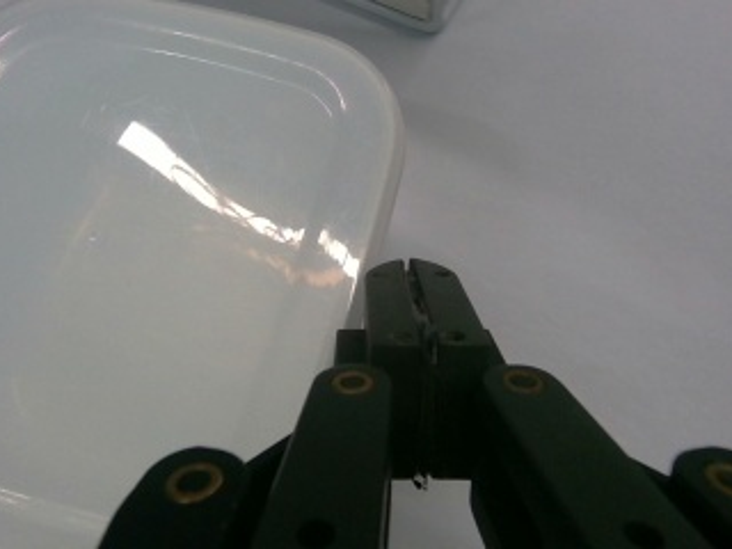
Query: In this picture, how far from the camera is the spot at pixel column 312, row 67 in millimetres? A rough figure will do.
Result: 185 millimeters
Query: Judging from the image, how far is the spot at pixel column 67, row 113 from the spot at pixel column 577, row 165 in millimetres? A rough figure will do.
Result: 188 millimeters
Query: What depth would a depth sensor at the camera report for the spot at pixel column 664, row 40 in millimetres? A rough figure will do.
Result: 190 millimeters
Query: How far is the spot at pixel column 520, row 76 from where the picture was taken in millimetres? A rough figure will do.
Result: 186 millimeters
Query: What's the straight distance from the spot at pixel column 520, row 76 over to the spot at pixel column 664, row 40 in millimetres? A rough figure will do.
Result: 59 millimeters
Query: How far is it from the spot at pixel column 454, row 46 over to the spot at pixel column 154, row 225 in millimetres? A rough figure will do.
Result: 130 millimeters
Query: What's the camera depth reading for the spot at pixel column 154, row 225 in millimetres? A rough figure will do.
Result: 170 millimeters
